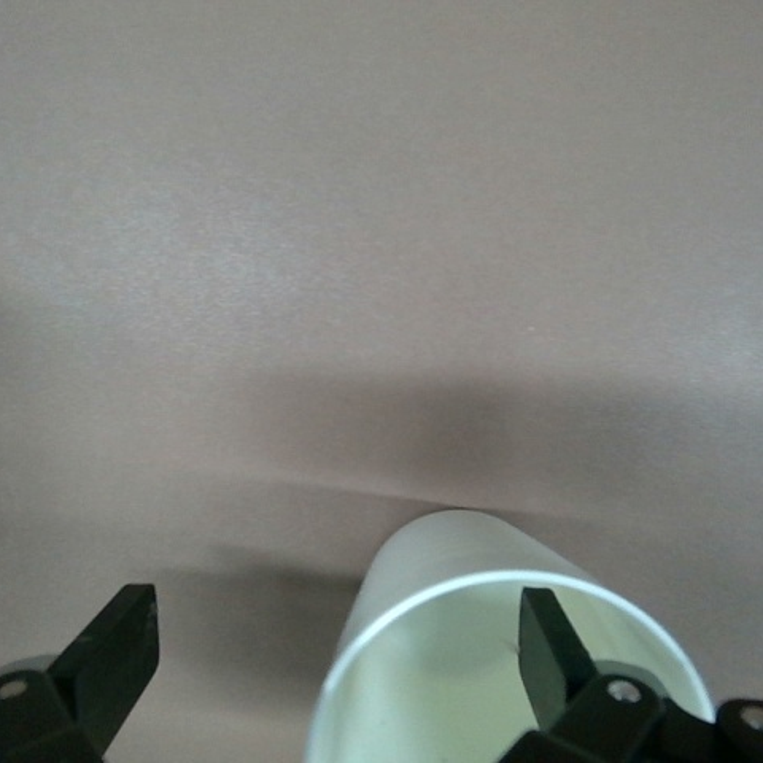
the cup left or right of hand: Right
vertical end effector jog to the cup in wrist frame: Down 32 millimetres
